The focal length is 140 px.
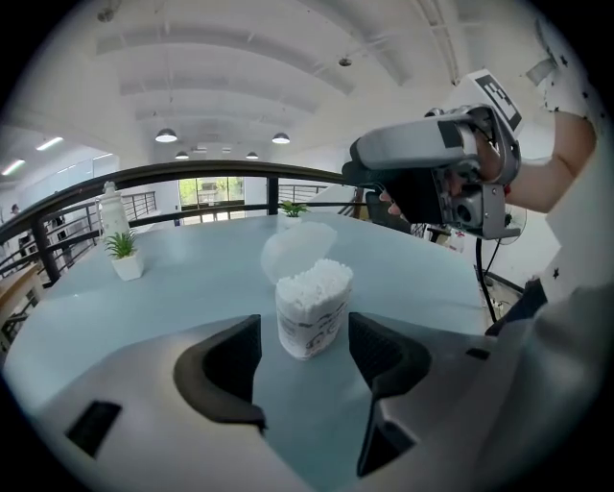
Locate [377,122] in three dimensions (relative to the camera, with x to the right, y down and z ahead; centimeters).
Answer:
(174.2, -306.8, 273.6)

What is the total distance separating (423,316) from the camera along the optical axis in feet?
0.52

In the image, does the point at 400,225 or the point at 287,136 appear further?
the point at 287,136

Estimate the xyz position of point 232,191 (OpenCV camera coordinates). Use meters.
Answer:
(-3.150, -2.312, 5.541)

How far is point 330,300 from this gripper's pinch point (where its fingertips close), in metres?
0.02

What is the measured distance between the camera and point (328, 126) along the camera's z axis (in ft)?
12.04

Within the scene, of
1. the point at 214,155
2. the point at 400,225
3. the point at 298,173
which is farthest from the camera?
the point at 214,155

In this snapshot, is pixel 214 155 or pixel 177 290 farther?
pixel 214 155

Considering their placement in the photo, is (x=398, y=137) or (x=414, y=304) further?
(x=414, y=304)

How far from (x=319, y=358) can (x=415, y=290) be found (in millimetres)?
205

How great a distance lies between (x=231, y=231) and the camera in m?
0.45

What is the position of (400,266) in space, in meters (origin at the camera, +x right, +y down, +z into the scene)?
(0.212, 0.046, 0.295)

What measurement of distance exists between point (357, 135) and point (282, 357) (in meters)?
4.58

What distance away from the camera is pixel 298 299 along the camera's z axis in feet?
0.31

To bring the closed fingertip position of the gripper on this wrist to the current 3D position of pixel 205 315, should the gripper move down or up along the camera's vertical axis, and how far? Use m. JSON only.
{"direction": "down", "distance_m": 0.032}

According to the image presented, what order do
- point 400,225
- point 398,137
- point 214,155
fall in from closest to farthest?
point 398,137 → point 400,225 → point 214,155

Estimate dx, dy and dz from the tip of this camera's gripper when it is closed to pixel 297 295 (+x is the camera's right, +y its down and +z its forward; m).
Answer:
(-0.014, -0.020, -0.014)

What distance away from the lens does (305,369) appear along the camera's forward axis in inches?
4.18

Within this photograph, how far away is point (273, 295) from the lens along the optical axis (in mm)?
195

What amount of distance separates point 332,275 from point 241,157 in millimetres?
6849

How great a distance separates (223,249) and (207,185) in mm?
6505

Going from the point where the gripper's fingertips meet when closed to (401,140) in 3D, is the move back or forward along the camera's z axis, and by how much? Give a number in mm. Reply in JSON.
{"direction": "back", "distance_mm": 38}

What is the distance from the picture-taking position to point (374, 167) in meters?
0.09

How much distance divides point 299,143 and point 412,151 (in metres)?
5.75

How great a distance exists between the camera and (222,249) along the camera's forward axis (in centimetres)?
31.8

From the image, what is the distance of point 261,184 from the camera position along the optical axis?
5515 millimetres

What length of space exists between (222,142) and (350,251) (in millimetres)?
6584
